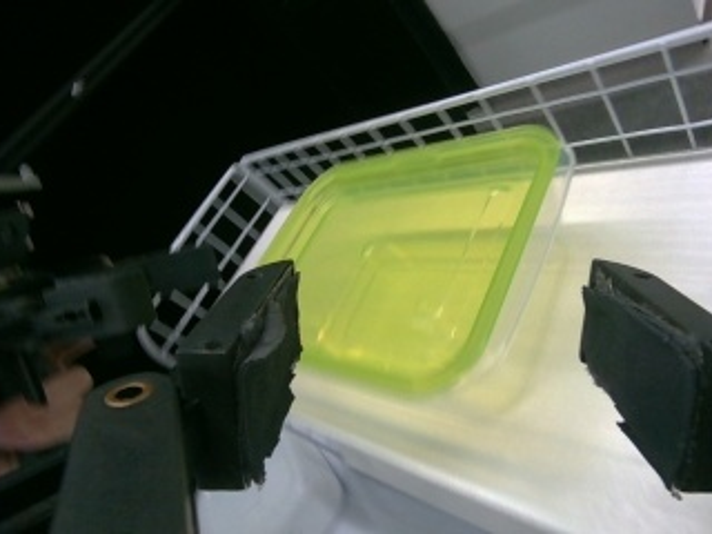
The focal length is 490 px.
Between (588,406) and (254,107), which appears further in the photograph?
(254,107)

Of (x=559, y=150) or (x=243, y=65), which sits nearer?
(x=559, y=150)

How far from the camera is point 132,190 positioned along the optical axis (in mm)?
1147

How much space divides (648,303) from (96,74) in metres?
1.24

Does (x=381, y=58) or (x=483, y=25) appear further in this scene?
(x=483, y=25)

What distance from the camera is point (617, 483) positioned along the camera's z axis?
0.445 ft

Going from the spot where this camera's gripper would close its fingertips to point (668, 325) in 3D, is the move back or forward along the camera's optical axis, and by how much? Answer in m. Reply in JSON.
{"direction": "back", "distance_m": 0.041}

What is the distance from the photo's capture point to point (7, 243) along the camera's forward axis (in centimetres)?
26.5

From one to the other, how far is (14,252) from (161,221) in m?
0.97

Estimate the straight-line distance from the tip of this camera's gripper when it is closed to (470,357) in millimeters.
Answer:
37

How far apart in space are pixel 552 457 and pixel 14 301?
0.24 m

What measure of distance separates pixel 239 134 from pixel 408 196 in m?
1.17

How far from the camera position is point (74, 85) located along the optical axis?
1.05 m

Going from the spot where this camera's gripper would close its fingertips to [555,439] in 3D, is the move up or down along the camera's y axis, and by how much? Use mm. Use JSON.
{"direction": "down", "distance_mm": 51}

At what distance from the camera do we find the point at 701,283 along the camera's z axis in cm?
15.4

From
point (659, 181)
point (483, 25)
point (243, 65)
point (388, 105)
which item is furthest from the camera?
point (483, 25)

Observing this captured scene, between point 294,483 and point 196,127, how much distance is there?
1014 mm

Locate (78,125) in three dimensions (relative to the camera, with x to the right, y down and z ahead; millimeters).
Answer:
(-578, -297, 1066)

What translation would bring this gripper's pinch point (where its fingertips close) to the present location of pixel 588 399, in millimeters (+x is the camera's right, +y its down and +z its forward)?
(59, 38, 44)

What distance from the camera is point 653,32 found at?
1.55 metres

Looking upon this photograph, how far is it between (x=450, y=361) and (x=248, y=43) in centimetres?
134.0

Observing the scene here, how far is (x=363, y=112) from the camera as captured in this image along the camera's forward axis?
1560 mm

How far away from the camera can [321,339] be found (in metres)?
0.20

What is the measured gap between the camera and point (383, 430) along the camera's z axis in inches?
7.94

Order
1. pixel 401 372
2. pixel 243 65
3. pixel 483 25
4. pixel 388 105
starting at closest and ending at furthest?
1. pixel 401 372
2. pixel 243 65
3. pixel 388 105
4. pixel 483 25

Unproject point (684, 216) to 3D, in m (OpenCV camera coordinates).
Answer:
(0.124, -0.019, 0.171)

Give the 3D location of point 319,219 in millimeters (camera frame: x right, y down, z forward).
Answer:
(-19, -25, 261)
